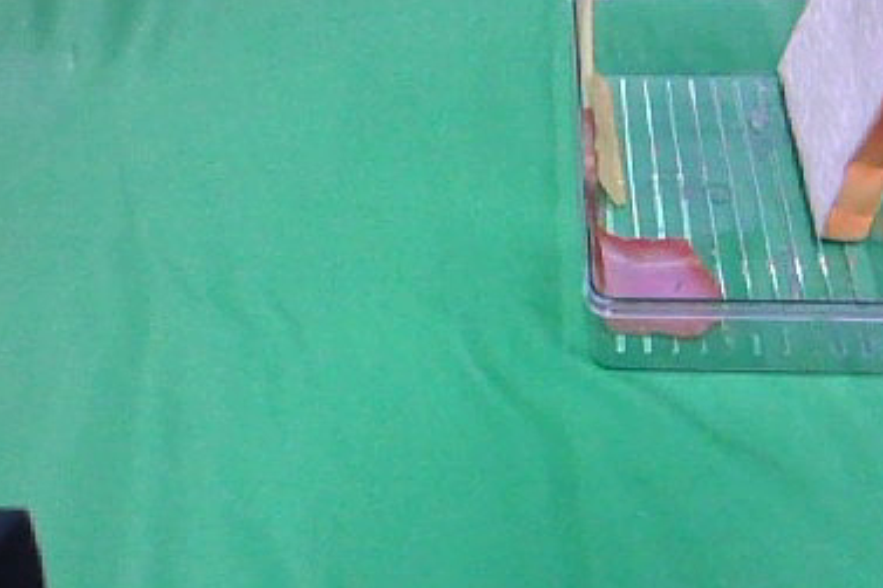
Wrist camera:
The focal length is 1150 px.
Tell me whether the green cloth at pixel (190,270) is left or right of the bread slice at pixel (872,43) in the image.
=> Left.
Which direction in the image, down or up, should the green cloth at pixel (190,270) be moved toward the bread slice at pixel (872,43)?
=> Up.
